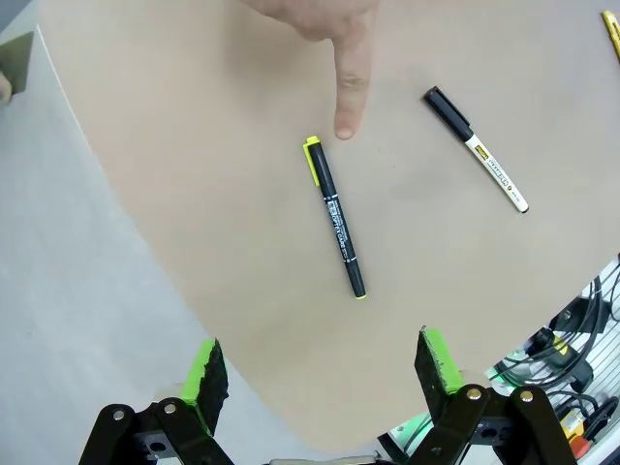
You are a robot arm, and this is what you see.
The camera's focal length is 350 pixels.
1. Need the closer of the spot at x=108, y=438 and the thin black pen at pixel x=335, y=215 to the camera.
The spot at x=108, y=438.
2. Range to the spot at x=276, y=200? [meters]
0.271 meters.
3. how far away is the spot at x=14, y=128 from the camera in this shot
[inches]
41.1 inches.
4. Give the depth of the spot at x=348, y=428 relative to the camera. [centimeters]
30.9 centimeters.
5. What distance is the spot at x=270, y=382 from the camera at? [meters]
0.297 meters.
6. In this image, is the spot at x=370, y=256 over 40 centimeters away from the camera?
No.
